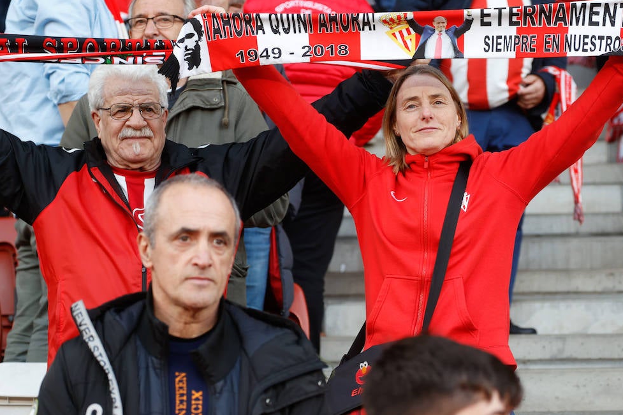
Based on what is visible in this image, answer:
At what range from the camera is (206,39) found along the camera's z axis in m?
3.90

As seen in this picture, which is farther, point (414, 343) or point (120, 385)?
point (120, 385)

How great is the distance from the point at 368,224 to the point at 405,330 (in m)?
0.39

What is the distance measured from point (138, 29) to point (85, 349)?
210 cm

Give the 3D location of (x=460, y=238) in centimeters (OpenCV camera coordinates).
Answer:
(47, 10, 368)

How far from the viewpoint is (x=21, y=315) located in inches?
189

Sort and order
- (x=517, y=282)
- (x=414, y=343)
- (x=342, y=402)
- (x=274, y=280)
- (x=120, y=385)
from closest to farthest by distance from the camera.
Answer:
(x=414, y=343) → (x=120, y=385) → (x=342, y=402) → (x=274, y=280) → (x=517, y=282)

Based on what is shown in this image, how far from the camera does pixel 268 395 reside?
9.17ft

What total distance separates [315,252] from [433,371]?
3.23 meters

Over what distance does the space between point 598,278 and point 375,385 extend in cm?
398

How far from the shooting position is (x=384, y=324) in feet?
12.0

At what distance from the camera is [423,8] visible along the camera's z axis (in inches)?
226

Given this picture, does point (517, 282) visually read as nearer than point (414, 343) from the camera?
No

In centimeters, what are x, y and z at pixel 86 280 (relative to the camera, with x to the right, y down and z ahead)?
(-69, 22, 361)

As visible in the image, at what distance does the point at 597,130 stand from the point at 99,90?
163 cm

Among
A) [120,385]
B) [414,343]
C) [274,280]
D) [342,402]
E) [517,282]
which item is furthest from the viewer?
[517,282]

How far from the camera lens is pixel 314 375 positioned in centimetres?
287

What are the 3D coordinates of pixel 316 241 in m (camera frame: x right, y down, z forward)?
(0.02, 0.16, 5.46)

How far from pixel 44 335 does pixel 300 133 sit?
1.50 metres

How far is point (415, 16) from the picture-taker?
399cm

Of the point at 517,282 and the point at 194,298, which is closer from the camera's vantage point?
the point at 194,298

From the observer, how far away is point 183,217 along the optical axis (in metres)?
2.90

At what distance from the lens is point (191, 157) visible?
3.87 m
